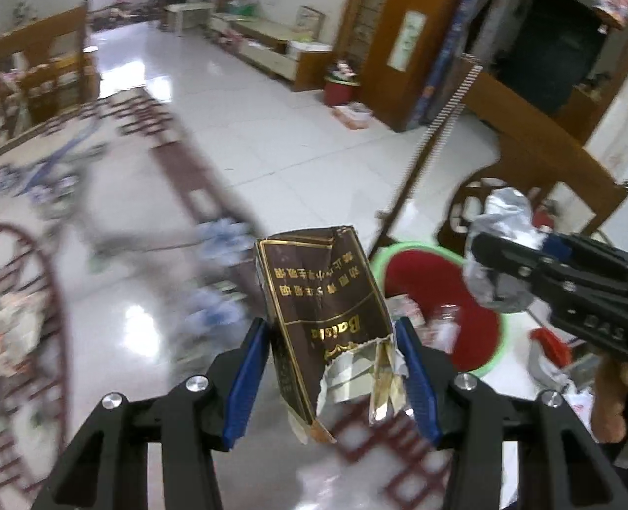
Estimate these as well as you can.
Question: Say which is more distant from the camera: the torn brown cigarette pack or the spot at (114, 242).
Answer: That would be the spot at (114, 242).

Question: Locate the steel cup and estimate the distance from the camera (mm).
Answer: I can't tell, because I don't see any steel cup.

